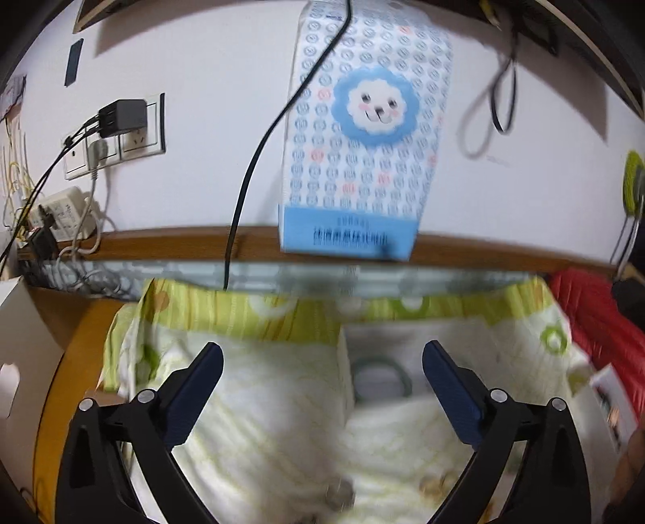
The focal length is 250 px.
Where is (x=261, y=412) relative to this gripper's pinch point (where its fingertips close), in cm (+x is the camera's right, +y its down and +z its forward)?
(-6.0, 9.8, 7.6)

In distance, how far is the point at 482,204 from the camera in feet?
1.026

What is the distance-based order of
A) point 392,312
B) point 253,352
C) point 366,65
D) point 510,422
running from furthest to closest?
1. point 392,312
2. point 253,352
3. point 366,65
4. point 510,422

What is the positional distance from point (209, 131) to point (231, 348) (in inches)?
10.62

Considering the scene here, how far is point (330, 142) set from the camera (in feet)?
0.643

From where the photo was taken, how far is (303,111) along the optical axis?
0.586ft

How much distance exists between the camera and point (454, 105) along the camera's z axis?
0.237m

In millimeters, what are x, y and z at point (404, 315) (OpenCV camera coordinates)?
(109, 56, 320)

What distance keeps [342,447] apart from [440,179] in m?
0.339

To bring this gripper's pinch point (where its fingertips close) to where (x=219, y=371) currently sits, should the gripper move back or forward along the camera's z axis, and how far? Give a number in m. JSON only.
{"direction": "back", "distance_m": 0.032}

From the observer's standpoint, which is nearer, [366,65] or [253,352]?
[366,65]

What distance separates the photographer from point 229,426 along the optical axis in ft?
0.617

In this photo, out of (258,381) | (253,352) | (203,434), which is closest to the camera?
(203,434)

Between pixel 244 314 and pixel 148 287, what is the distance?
0.144 metres

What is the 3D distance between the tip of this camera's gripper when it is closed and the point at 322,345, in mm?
163

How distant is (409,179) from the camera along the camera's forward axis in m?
0.218

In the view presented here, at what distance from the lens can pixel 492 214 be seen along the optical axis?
32.1cm

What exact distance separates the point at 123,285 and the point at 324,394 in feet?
1.296

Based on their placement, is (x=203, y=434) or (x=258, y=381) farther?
(x=258, y=381)

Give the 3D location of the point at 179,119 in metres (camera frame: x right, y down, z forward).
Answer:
(-0.188, -0.202, 0.237)

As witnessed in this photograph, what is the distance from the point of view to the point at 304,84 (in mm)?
163

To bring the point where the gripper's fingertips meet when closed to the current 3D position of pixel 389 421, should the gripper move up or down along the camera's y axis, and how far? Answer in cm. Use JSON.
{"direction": "down", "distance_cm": 10.6}

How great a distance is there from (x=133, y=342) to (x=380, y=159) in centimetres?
31.4

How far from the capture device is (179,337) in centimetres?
25.8

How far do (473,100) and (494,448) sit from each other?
14.78 inches

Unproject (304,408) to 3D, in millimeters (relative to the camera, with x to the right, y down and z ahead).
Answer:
(-19, 131, 216)

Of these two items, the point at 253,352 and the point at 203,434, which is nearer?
the point at 203,434
